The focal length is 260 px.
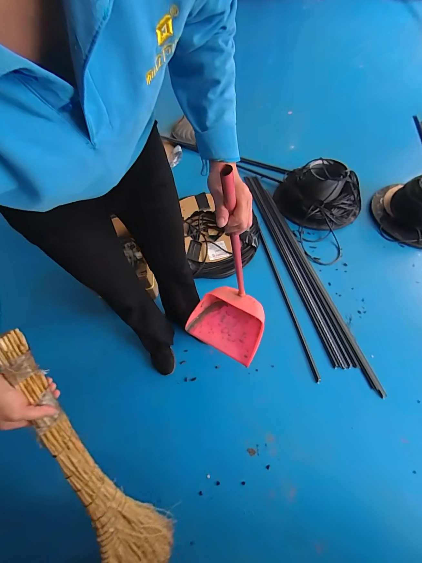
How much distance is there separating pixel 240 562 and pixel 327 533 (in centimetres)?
28.4

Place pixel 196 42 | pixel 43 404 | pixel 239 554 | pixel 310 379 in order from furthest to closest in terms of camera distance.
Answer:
pixel 310 379 > pixel 239 554 > pixel 43 404 > pixel 196 42

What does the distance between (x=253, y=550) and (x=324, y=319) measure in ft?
2.75

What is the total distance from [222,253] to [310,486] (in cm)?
97.4

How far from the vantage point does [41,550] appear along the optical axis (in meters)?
1.09

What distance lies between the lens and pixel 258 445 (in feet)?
3.07

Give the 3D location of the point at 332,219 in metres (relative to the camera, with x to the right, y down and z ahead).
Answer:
(0.629, -0.319, 1.335)

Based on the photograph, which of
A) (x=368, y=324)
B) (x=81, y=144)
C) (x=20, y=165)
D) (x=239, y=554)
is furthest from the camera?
(x=368, y=324)

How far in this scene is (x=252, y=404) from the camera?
100.8 cm

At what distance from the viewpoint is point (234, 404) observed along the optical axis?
1.01 m

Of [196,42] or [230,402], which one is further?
[230,402]

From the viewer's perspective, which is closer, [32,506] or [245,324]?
[245,324]

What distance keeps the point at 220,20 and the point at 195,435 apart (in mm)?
1112

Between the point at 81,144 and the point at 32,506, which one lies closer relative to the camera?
the point at 81,144

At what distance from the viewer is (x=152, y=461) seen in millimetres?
903

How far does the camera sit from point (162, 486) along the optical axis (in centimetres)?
86.5

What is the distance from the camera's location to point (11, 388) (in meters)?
0.41

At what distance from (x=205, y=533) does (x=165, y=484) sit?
0.18 meters

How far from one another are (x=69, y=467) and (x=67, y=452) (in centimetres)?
3.2

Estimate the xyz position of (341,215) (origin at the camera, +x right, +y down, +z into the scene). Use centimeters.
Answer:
(71.8, -36.1, 142.1)

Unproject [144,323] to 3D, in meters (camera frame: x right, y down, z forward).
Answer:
(-0.226, 0.142, 0.873)

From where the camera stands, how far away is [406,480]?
872mm

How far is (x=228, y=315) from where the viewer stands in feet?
3.20
